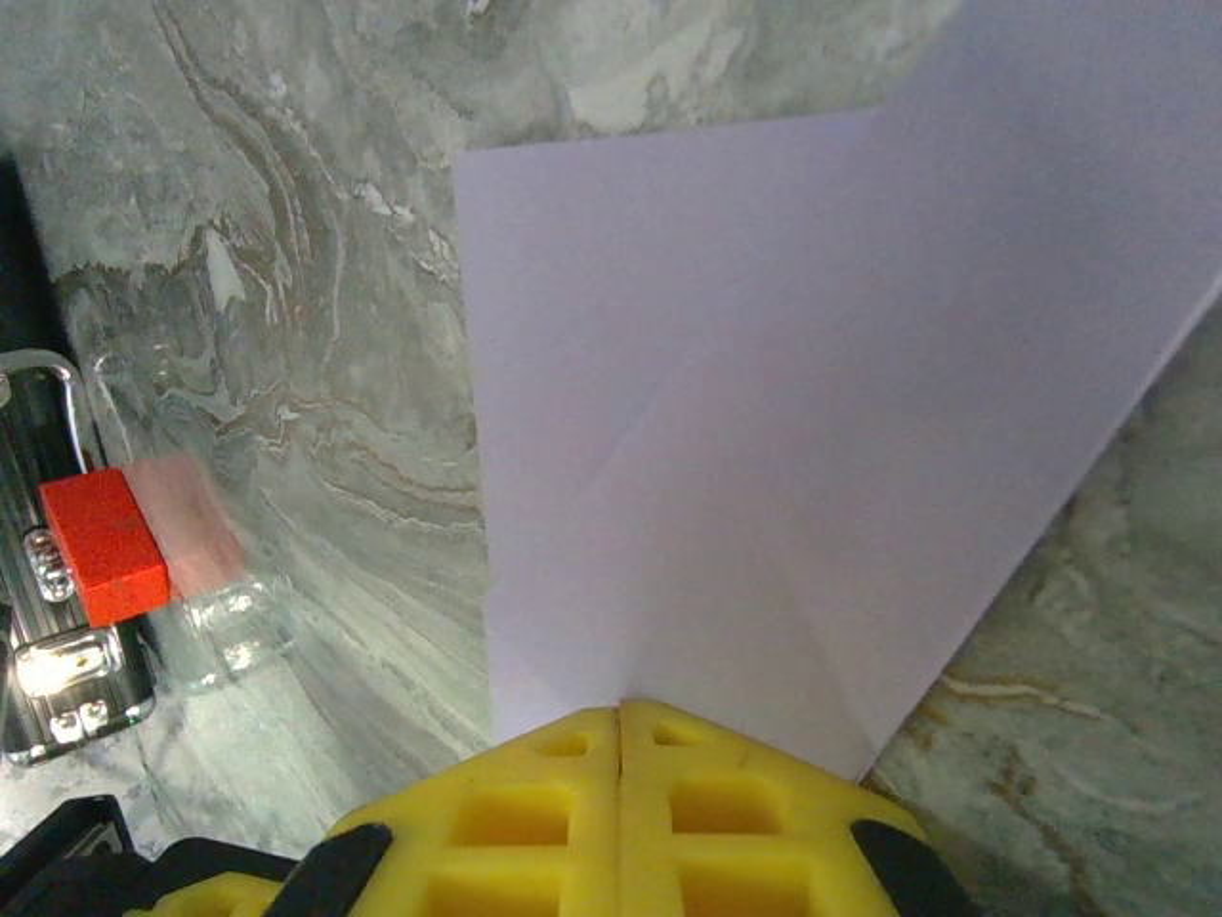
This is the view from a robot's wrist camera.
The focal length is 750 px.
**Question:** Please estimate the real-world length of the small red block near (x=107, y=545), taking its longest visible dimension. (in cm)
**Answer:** 6.5

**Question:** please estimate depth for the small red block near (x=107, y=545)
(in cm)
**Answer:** 30.6

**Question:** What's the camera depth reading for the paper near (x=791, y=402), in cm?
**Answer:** 6.6

